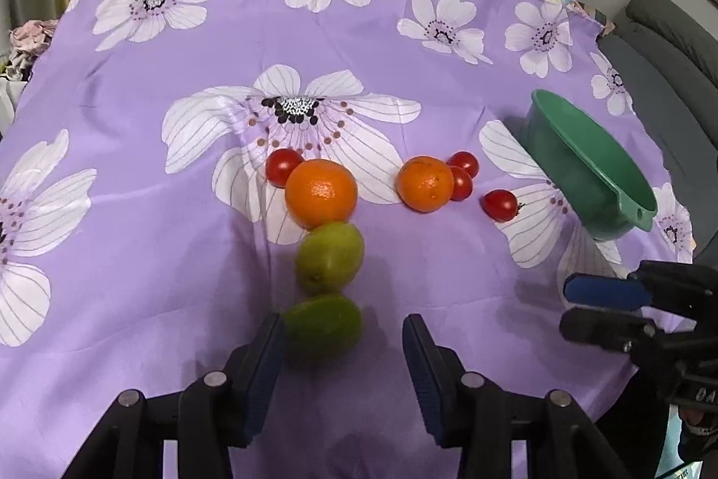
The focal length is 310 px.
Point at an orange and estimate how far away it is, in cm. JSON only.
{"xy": [320, 191], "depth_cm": 17.3}
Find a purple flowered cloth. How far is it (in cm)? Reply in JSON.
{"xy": [127, 245], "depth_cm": 16.0}
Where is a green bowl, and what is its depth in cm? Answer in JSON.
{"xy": [596, 176], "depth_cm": 19.9}
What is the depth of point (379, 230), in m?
0.21
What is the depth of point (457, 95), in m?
0.34
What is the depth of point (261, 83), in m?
0.29
